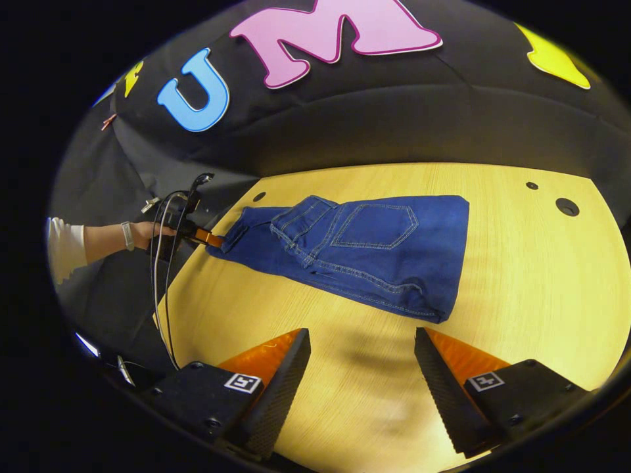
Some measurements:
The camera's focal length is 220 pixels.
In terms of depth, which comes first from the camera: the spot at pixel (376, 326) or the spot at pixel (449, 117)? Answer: the spot at pixel (376, 326)
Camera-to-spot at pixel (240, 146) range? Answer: 63.6cm
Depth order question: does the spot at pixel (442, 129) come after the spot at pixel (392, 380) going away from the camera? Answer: yes
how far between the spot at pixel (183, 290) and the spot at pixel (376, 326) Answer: 61.6cm
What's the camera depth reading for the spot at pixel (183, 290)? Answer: 57.0cm
